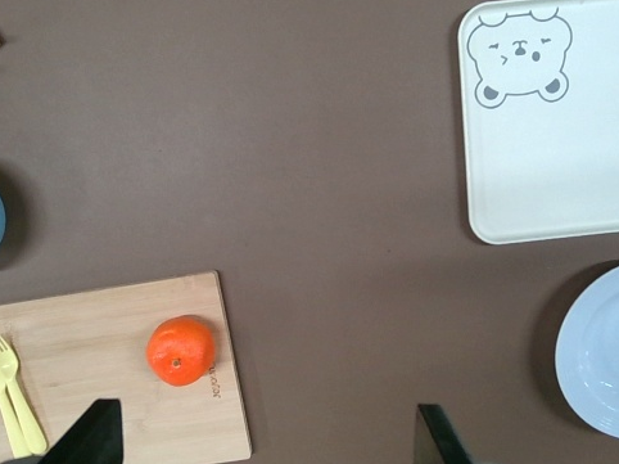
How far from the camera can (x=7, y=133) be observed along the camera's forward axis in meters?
0.568

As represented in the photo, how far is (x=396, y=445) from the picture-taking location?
0.617 meters

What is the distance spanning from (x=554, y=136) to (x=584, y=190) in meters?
0.073

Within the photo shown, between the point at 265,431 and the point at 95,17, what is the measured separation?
52.5 centimetres

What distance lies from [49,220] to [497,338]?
554mm

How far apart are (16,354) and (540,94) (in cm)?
68.1

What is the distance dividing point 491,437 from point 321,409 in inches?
8.48

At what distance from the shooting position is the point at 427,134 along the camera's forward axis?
0.570 meters

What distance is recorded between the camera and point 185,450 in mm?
603

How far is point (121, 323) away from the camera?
0.582 metres

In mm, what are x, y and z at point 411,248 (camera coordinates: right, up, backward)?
(120, -20, -587)

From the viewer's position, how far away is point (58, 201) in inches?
22.74

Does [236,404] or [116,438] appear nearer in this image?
[116,438]

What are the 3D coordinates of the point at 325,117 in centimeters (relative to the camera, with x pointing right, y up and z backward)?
(1.8, 12.9, -56.8)

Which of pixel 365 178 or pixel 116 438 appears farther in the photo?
pixel 365 178

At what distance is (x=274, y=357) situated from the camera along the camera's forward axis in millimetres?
603

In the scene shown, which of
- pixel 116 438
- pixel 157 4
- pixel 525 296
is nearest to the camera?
pixel 116 438

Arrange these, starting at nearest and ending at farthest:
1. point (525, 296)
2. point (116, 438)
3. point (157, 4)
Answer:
1. point (116, 438)
2. point (157, 4)
3. point (525, 296)

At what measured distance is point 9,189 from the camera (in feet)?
1.888

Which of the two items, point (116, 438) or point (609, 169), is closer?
point (116, 438)

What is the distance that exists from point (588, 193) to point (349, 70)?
12.16 inches

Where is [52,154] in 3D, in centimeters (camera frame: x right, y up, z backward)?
(-29.9, 8.9, -57.1)

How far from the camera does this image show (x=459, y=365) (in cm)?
60.5
